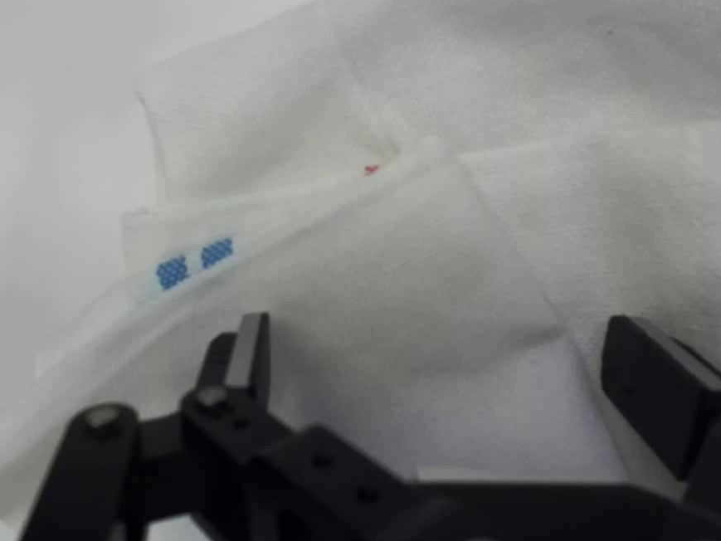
Of the surface at (168, 94) and the surface at (495, 509), the more distant from the viewpoint is the surface at (168, 94).
Relative to the camera, the surface at (5, 375) sits at a depth of 0.24 m.
The camera's distance to the surface at (183, 146) is greater than its distance to the surface at (650, 330) by 0.03 m.
From where the picture was taken, the surface at (250, 406) is about 0.11 m away.
Straight-line distance, the surface at (330, 159) to the surface at (495, 509): 0.12 m.
Between the surface at (650, 330) and the surface at (168, 94), the distance is 0.15 m.
The camera sees the surface at (330, 159) at a depth of 0.19 m.
